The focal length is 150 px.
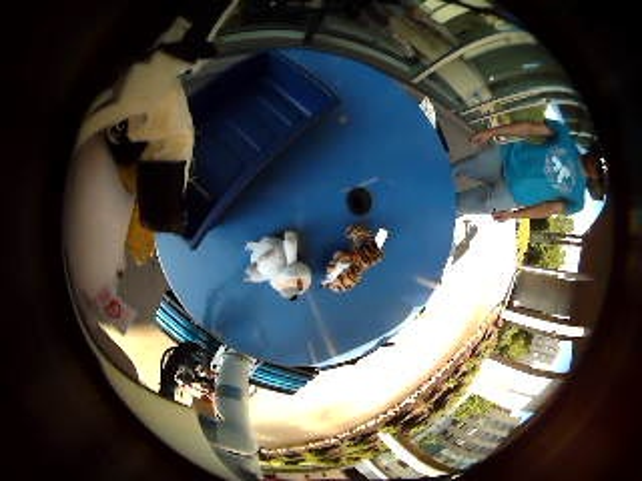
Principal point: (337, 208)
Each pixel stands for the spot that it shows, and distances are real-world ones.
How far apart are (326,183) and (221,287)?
349 millimetres

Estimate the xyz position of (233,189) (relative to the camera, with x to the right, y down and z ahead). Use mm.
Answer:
(-154, -53, 203)

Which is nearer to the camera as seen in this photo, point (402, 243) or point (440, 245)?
point (402, 243)

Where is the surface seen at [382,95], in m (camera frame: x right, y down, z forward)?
(0.171, -0.454, 0.414)

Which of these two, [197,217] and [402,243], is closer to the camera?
[197,217]

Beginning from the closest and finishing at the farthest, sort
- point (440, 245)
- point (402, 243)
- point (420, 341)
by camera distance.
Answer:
point (402, 243), point (440, 245), point (420, 341)

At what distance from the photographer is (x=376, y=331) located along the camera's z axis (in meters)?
0.443

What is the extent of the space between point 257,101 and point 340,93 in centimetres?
23.8

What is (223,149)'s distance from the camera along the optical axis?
262 millimetres

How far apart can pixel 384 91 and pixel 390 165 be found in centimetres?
30.5

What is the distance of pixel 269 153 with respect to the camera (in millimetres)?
218

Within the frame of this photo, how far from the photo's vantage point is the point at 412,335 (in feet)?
5.915

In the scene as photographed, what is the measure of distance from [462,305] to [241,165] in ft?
13.528

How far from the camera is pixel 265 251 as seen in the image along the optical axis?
25.1 centimetres

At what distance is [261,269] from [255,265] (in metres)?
0.018

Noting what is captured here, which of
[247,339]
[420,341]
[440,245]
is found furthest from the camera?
[420,341]

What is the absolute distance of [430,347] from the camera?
6.918 ft

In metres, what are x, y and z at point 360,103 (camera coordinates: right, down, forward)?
(0.081, -0.373, 0.385)

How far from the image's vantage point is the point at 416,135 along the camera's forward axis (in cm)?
46.9

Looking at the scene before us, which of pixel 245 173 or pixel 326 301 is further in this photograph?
pixel 326 301

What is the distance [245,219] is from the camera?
0.297m

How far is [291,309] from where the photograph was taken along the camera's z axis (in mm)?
342

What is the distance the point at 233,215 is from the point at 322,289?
0.273 metres
